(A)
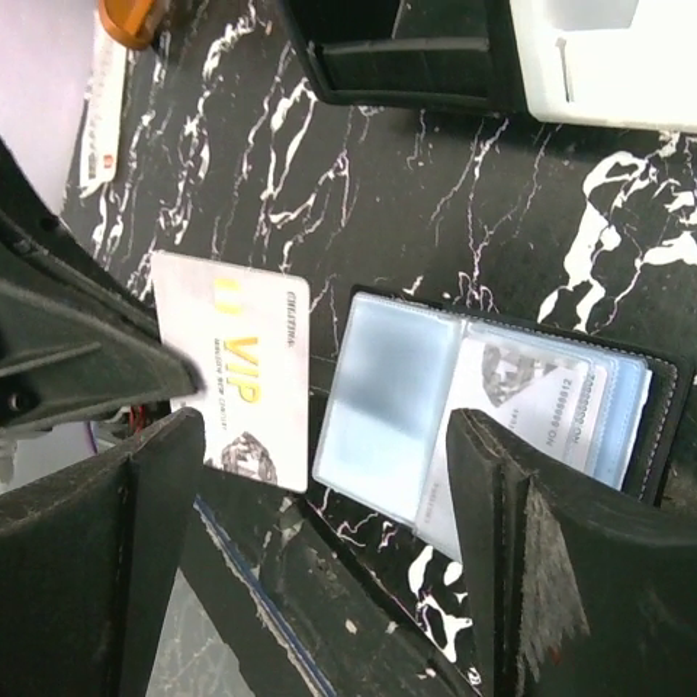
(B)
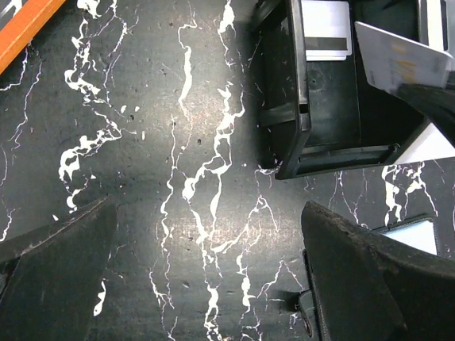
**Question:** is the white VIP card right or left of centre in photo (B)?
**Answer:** right

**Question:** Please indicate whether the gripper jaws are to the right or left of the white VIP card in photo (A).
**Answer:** right

